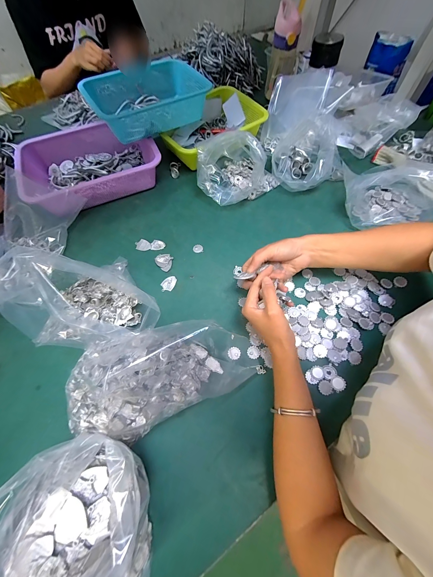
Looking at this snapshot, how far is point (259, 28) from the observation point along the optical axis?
187.7 cm

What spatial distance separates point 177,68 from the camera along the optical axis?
58.2cm

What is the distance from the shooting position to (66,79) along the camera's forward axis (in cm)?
81.6

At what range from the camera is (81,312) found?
397 mm

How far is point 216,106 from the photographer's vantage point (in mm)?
669

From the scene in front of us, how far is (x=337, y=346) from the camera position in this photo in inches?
15.03

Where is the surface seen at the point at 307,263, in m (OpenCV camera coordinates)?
(0.151, -0.041, 0.383)

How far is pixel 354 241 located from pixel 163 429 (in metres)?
0.409

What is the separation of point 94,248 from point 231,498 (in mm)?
500

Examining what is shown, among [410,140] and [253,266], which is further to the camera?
[410,140]

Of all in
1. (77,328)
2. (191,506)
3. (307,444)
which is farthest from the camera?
(77,328)

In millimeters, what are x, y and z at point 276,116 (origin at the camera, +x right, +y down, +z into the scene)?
(164, -469, 630)

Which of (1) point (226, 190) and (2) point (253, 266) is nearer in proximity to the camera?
(2) point (253, 266)

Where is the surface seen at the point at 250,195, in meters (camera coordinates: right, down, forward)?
(0.080, -0.222, 0.551)

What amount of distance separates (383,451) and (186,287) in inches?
13.95

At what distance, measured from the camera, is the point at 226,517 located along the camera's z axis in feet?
0.970

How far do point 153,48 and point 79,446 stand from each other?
2.242 meters

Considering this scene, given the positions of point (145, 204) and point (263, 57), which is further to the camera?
point (263, 57)

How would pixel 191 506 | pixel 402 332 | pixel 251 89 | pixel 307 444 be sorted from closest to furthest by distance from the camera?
1. pixel 402 332
2. pixel 307 444
3. pixel 191 506
4. pixel 251 89

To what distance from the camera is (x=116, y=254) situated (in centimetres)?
49.2

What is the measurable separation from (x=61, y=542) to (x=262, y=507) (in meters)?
0.222

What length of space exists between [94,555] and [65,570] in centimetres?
3.5

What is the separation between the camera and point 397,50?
1411 mm
